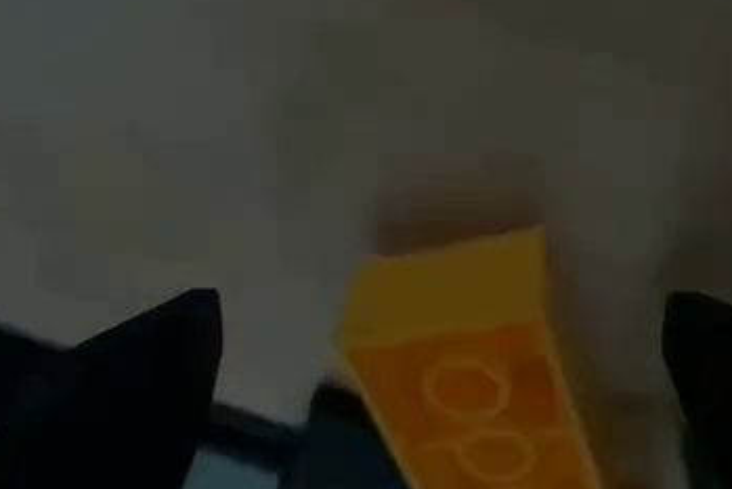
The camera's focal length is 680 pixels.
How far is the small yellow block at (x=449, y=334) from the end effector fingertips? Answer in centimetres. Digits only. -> 1.6
